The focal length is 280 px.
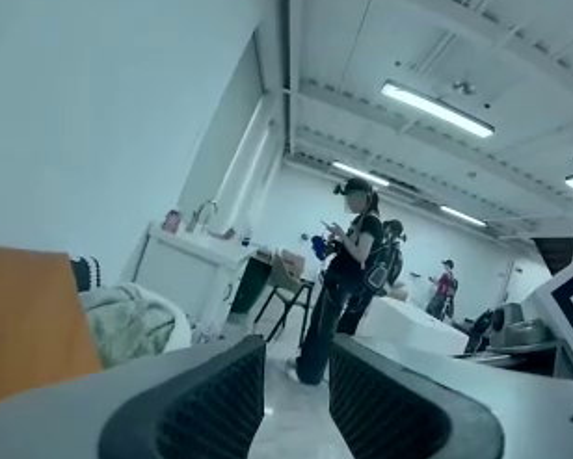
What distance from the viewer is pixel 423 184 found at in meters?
3.915

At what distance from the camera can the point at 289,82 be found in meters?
3.210

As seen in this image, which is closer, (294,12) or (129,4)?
(129,4)

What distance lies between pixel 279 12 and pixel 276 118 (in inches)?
67.30

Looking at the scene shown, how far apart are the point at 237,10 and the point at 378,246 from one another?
1.739m

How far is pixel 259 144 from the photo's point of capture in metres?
3.329

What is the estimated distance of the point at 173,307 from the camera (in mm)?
945

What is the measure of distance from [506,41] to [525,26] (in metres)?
0.198

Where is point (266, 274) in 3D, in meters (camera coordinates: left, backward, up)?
(0.196, -2.823, -0.450)

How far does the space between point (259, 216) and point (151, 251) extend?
2.771 meters

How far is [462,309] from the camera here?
13.267 ft

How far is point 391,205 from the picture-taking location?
408.5 cm

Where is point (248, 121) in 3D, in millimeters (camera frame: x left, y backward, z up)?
(451, -3108, 1250)

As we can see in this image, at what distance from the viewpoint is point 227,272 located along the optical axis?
1525 millimetres

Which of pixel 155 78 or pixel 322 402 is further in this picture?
pixel 322 402

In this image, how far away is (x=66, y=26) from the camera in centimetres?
51.2

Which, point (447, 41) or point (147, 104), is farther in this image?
point (447, 41)
